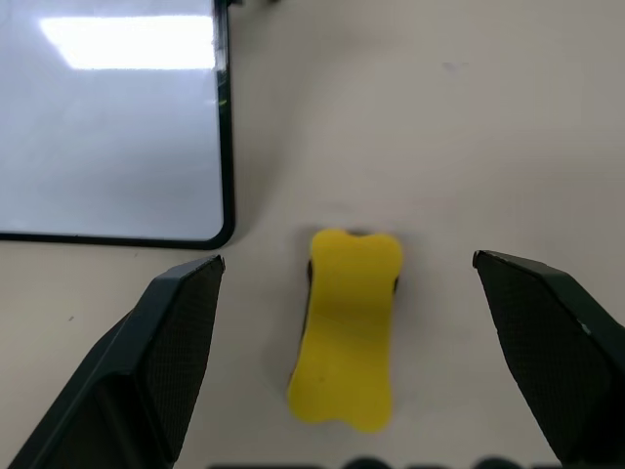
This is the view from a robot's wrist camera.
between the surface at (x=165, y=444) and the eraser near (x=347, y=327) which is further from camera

The eraser near (x=347, y=327).

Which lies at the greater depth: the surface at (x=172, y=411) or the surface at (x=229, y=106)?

The surface at (x=229, y=106).

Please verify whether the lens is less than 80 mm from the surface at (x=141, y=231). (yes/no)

No.

